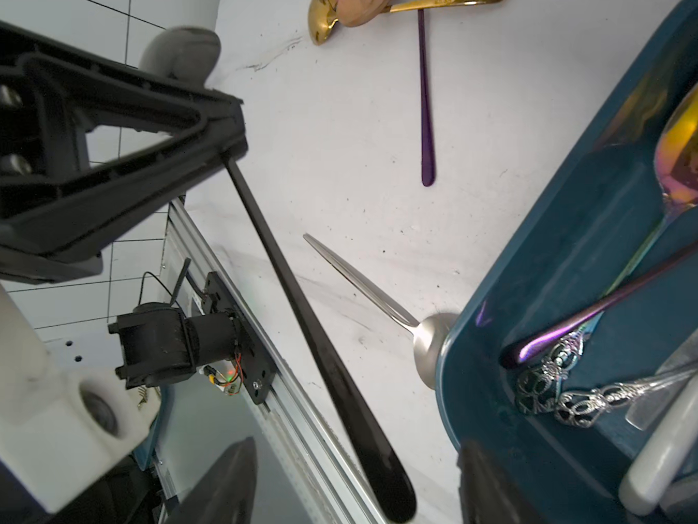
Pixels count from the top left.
Q1. Range to the spot at [171, 121]? Report lengths in mm. Number only.
A1. 118

Q2. Range to the spot at [619, 434]? Report lengths in mm. Number only.
A2. 191

Q3. Range to the spot at [572, 410]? Report lengths in mm. Number only.
A3. 204

Q4. Range to the spot at [629, 520]? Report lengths in mm. Number only.
A4. 183

Q5. Range to the spot at [553, 157]? Report lengths in mm. Number only.
A5. 209

Q6. Range to the spot at [471, 382]? Report lengths in mm. Number only.
A6. 210

Q7. need distance the spot at [471, 382] to the spot at [171, 121]
Report lengths in mm. Number only.
A7. 197

